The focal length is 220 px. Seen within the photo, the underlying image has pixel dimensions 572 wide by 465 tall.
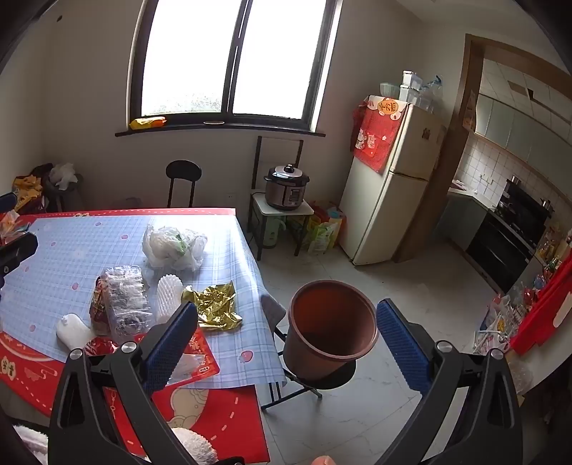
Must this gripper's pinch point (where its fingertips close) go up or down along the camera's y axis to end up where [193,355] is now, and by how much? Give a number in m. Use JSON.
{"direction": "down", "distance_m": 0.177}

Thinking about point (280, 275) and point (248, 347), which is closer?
point (248, 347)

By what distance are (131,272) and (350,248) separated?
1710mm

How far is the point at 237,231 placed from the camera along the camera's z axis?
715mm

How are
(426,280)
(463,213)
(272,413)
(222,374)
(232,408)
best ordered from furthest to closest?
(463,213)
(426,280)
(272,413)
(222,374)
(232,408)

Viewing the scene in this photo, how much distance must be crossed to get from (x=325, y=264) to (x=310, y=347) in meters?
1.364

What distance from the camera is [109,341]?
0.286 meters

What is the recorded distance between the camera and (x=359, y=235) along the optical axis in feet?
5.694

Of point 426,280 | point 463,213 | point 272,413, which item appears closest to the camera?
point 272,413

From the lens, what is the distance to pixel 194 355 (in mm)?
334

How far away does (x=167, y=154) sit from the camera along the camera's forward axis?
4.318 ft

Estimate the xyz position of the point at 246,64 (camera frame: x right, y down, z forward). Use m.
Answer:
(-0.282, -1.274, 1.229)

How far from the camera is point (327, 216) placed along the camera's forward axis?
72.63 inches

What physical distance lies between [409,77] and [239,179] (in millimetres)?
1509

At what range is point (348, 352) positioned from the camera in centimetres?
61.2

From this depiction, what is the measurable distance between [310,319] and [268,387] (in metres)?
0.564

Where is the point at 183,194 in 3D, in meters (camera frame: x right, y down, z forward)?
(-0.781, -0.334, 1.552)

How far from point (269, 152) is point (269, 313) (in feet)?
4.537

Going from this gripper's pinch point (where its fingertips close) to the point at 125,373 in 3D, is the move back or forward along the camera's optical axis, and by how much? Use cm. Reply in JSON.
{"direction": "back", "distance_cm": 8.1}

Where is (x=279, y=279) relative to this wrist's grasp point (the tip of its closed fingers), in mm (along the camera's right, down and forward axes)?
(-40, 265, 1443)

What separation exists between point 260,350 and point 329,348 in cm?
40.4

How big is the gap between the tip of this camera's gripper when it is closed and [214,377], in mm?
340

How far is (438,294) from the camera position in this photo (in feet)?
5.535

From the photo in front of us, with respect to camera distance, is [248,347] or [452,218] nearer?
[248,347]

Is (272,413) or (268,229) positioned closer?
(272,413)

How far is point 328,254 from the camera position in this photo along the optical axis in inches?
75.23

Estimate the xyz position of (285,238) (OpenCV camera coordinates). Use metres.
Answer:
(0.009, 0.003, 1.986)
